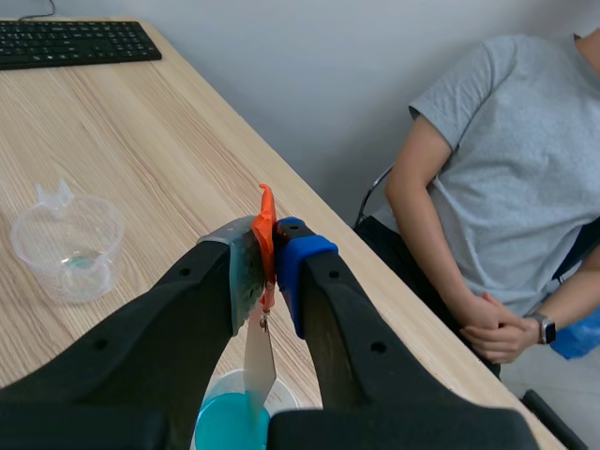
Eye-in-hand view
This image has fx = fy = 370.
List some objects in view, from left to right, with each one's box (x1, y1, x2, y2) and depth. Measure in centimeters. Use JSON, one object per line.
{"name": "black keyboard", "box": [0, 22, 162, 70], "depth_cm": 58.8}
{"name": "clear plastic cup", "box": [10, 180, 124, 303], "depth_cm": 42.2}
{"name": "clear plastic cup", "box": [190, 369, 299, 450], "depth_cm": 34.0}
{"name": "cup with blue liquid", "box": [191, 369, 298, 450], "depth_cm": 34.6}
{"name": "smartwatch", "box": [526, 312, 556, 344], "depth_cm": 74.4}

